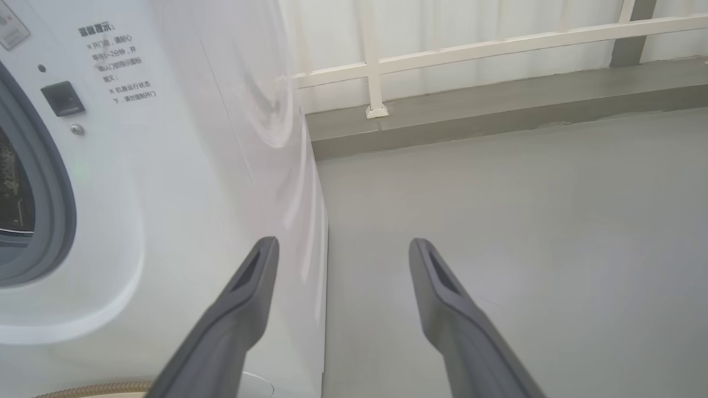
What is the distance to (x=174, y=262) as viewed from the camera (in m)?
0.274

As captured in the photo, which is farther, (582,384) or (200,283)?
(582,384)

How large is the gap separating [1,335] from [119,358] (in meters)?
0.142

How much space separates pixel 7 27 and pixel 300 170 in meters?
0.354

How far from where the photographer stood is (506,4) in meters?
0.931

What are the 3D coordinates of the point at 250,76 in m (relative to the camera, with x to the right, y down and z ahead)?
(-0.101, -0.121, 0.319)

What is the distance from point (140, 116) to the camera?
0.198 metres

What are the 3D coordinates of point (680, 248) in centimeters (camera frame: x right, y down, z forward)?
(55.4, 8.4, 57.5)

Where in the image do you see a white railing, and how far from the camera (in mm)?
[511,45], 932 mm

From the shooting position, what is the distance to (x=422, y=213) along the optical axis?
0.756 m

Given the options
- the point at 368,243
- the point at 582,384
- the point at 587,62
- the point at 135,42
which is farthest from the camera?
the point at 587,62

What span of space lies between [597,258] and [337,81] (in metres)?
0.806

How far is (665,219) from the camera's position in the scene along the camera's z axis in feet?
2.065

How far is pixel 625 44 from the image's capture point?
1051mm

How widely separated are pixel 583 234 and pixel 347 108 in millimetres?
747

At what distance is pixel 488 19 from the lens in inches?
37.62

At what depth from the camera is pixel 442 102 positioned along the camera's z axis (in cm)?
107.2

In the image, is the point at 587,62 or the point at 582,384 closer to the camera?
the point at 582,384
